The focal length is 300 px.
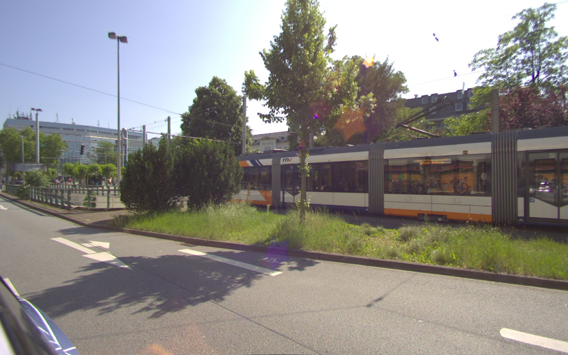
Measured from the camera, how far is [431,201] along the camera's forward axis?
11347mm

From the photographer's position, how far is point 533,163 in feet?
30.7

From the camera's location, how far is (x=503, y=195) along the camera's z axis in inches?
391

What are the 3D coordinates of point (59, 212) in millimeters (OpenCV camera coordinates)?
(-10964, 1741, 14692)

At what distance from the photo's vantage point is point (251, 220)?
903 centimetres

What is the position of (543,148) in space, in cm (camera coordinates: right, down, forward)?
(821, -84, 918)

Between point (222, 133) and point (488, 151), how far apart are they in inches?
1361

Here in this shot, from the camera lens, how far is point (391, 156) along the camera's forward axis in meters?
12.4

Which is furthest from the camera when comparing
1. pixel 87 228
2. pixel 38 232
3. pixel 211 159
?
pixel 211 159

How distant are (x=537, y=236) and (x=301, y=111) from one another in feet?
23.4

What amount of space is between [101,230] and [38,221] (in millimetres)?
4576

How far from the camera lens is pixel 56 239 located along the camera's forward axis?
783cm

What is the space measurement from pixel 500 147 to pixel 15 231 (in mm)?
15923

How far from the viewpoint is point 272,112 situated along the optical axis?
7336 mm

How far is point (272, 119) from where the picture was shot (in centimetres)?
757

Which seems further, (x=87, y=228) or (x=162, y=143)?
(x=162, y=143)

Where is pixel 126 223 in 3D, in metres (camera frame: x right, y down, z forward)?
(-5.08, 1.52, 9.78)

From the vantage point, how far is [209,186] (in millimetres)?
11579

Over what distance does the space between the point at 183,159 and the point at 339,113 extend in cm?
671

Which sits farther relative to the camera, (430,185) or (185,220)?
(430,185)

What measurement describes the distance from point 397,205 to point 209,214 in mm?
7750

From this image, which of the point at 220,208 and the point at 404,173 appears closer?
the point at 220,208

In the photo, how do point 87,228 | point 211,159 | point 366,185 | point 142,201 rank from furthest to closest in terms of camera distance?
point 366,185 → point 211,159 → point 142,201 → point 87,228
